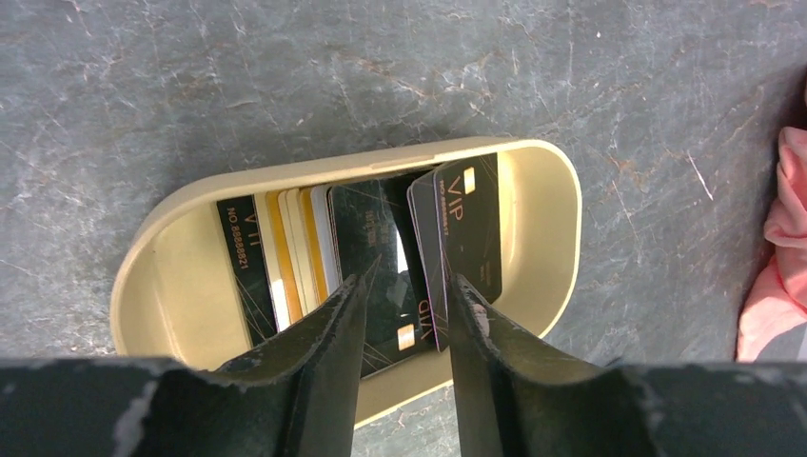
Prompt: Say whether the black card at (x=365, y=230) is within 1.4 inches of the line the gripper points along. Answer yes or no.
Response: yes

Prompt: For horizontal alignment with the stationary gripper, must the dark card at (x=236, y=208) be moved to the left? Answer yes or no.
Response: no

